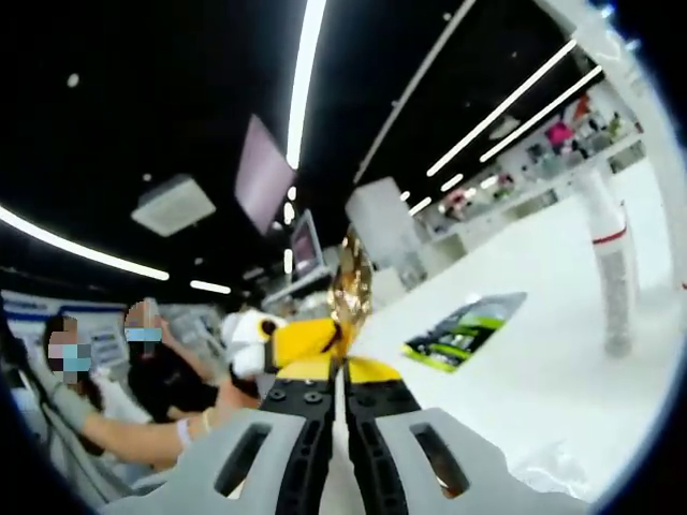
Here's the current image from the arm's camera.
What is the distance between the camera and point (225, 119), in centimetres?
Around 183.4 cm.
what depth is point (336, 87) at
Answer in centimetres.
Around 216.7 cm.
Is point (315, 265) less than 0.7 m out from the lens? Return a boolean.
False
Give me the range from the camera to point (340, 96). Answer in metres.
Around 2.327 m.
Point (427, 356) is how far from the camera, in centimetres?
Around 23.9 cm.
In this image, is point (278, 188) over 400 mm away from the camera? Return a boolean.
True
